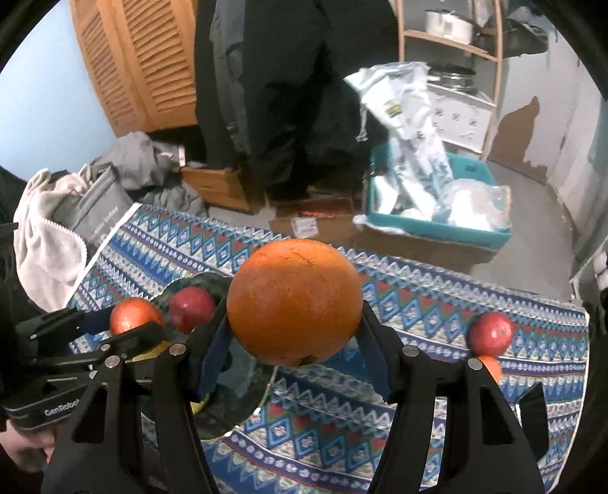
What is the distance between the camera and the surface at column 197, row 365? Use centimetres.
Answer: ~6.5 centimetres
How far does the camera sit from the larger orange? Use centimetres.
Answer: ~7.8 centimetres
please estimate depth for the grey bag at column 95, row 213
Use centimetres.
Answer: ~46.4 centimetres
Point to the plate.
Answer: column 247, row 395
